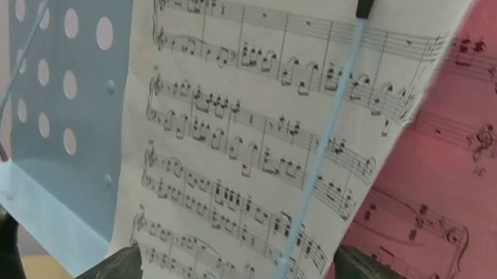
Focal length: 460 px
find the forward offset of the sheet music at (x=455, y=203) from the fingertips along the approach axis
Measured along the approach axis, the fingertips are short of the sheet music at (x=455, y=203) by 0.5 inches.

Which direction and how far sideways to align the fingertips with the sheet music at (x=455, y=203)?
The side-to-side move that centers the gripper on the sheet music at (x=455, y=203) is 2.8 inches to the right.

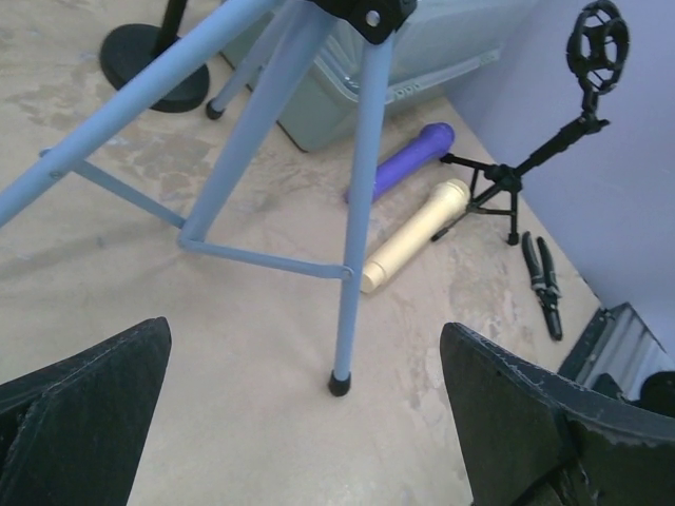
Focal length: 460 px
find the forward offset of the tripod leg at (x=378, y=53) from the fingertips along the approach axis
Measured along the approach axis, the fingertips are short of the tripod leg at (x=378, y=53) by 4.9 inches.

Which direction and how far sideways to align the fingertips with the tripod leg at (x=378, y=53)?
The side-to-side move that centers the gripper on the tripod leg at (x=378, y=53) is 1.2 inches to the right.

